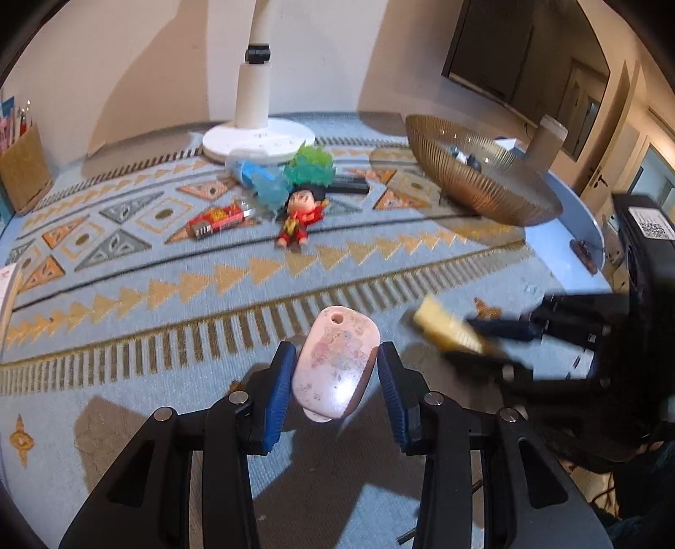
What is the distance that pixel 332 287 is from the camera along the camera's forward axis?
0.183m

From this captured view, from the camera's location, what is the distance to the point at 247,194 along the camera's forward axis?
236 mm

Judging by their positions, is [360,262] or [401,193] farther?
[401,193]

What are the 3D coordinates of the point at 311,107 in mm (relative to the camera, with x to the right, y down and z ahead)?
(-41, -311, 386)

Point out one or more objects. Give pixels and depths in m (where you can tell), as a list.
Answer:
- gold ribbed wire bowl [477,186]
- blue patterned cloth [127,296]: 0.143 m
- red flat packet [217,220]: 0.192 m

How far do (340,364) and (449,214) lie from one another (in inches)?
10.02

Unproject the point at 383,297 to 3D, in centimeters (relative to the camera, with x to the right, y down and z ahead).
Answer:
(3.5, 1.1, 18.6)

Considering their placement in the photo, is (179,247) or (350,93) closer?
(179,247)

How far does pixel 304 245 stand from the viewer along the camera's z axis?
204 millimetres

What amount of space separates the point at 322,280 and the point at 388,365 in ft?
0.326

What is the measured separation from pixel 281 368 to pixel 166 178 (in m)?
0.272

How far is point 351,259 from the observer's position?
0.205 metres

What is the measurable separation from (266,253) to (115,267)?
5.17 inches

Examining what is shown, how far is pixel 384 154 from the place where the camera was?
0.362 m

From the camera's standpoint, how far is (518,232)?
1.019ft

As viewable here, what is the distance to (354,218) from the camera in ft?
0.785

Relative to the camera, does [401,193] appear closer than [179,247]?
No

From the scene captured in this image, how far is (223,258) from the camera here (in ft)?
0.596
